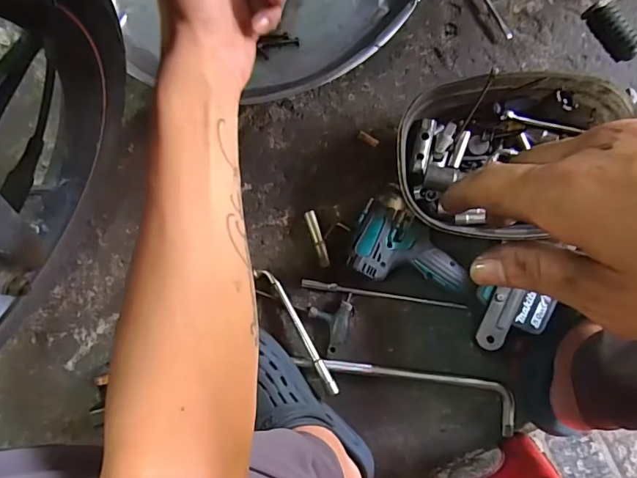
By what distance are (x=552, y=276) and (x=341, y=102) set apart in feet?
1.60

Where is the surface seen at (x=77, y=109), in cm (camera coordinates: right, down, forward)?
(-26.7, -14.3, 50.9)

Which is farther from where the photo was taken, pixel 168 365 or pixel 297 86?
pixel 297 86

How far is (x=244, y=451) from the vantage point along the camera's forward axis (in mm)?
273

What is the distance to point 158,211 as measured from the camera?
0.872 ft

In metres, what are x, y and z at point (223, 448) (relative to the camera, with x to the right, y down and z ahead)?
(-0.053, 0.117, 0.258)

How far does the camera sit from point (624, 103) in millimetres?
523

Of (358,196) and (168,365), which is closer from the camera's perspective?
(168,365)

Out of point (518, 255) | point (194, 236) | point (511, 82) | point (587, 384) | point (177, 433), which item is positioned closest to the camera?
point (518, 255)

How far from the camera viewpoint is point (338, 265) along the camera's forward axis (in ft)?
1.99

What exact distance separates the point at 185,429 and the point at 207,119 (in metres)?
0.18

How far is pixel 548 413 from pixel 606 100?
14.56 inches

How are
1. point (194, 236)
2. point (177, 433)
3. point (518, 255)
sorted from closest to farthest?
point (518, 255), point (177, 433), point (194, 236)

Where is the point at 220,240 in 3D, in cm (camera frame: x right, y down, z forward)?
(-5.9, 0.1, 27.7)

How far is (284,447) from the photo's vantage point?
1.507ft

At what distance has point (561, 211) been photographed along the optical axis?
0.17 meters

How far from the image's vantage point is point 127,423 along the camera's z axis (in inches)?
9.54

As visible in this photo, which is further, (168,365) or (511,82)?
(511,82)

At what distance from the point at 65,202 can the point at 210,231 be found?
400 mm

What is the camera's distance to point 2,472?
0.869ft

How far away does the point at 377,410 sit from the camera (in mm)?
601

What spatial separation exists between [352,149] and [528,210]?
1.494ft

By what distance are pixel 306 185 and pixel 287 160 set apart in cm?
4.5
